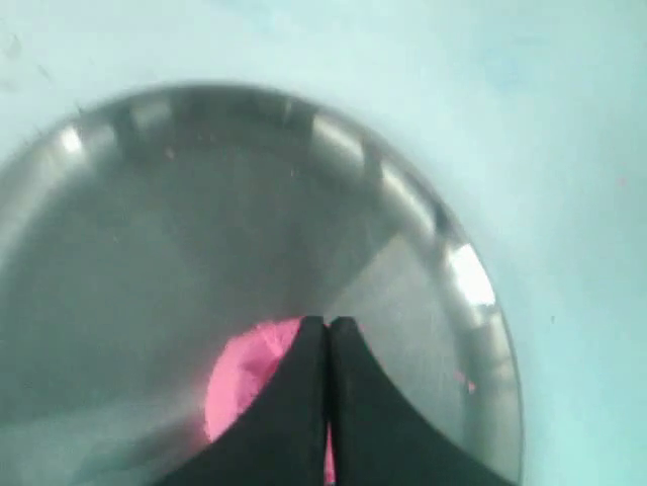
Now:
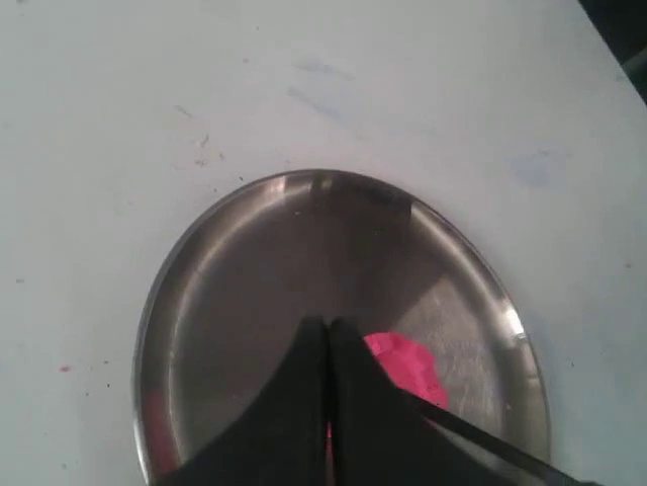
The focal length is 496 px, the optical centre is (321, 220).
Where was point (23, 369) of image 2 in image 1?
out of view
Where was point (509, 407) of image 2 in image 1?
[478, 398]
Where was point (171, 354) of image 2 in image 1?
out of view
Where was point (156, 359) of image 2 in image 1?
out of view
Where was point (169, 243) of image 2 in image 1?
out of view
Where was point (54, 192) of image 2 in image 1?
out of view
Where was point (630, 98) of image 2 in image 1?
out of view
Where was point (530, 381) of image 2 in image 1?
[504, 361]
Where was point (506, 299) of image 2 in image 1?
[474, 260]
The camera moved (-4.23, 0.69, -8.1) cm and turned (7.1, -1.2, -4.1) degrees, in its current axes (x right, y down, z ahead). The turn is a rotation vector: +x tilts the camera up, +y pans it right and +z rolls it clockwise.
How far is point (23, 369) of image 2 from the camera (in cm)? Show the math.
In image 1: out of view, so can't triangulate
Depth ≈ 22.4 cm
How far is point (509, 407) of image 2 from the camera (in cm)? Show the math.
In image 1: (478, 398)
Lens distortion: small
Without the rotation = (478, 398) rotated by (-7.1, 1.2, 4.1) degrees = (482, 485)
Parallax in y = 485 - 407 = 78 px
Pixels from centre = 485 - 220 = 265 px
Depth = (focal length · move down - pixels from centre · move ahead) / parallax = (496 · 0.69 - 265 · (-8.1)) / 78 = (342.24 - (-2146.5)) / 78 = 2488.74 / 78 = 31.9 cm
